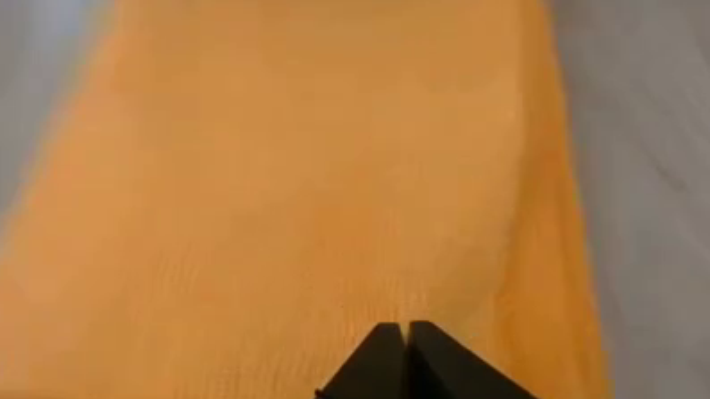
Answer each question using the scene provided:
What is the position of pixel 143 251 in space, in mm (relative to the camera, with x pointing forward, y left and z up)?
(148, 54, -13)

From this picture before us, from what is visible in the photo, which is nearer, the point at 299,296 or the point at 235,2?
the point at 299,296

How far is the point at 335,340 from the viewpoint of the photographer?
0.13 metres

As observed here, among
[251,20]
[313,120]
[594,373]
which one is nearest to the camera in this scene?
[594,373]

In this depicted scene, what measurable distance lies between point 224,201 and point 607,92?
0.11 m

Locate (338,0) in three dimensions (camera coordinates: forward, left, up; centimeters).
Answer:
(19.6, 0.6, 6.5)

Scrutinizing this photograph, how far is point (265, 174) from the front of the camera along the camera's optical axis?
0.522ft

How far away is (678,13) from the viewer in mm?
183

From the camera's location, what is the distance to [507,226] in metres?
0.14

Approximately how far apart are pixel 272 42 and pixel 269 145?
4.2 centimetres

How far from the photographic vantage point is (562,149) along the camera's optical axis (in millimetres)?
159

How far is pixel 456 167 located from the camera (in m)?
0.15

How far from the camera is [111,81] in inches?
7.31

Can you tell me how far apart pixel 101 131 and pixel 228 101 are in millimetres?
39

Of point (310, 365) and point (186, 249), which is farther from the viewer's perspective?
point (186, 249)

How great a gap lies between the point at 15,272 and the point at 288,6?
11.7 cm

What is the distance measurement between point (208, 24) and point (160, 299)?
0.10m

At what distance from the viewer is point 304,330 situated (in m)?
0.13

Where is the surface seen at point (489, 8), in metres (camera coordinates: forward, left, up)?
(0.186, -0.042, 0.059)

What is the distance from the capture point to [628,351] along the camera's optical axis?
0.13 m

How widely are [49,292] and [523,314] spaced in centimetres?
11.6

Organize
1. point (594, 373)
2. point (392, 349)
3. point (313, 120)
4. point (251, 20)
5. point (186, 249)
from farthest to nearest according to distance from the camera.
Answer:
1. point (251, 20)
2. point (313, 120)
3. point (186, 249)
4. point (594, 373)
5. point (392, 349)
